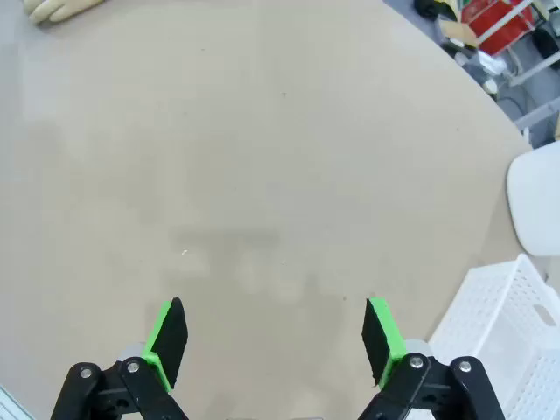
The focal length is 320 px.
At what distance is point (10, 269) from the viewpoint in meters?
0.203

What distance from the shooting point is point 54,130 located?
226 millimetres

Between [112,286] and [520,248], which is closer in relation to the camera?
[112,286]

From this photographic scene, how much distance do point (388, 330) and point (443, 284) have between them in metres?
0.209

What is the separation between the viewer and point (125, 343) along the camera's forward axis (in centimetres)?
21.8

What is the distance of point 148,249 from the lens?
23.2 centimetres

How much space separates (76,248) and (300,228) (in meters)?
0.185

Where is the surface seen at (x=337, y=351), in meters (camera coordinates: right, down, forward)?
(0.047, 0.112, 0.249)

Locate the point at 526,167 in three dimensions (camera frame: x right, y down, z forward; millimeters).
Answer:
(279, -58, 283)

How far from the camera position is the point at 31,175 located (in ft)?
0.713

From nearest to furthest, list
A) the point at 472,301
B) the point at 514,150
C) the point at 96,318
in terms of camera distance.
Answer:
the point at 96,318
the point at 472,301
the point at 514,150

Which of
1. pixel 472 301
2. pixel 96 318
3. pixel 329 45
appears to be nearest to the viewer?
pixel 96 318

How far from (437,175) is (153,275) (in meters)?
0.276

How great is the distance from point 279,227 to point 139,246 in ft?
0.367

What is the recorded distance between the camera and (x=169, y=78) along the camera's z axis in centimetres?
25.2

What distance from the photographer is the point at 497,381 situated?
27.8 centimetres

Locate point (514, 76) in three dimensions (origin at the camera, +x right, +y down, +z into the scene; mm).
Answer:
(1469, -889, 1468)

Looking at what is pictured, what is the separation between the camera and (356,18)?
30.0cm

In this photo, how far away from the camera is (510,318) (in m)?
0.289

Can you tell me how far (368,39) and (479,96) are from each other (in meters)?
0.161

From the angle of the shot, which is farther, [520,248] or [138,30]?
[520,248]

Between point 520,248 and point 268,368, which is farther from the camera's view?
point 520,248

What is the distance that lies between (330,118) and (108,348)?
27.3cm
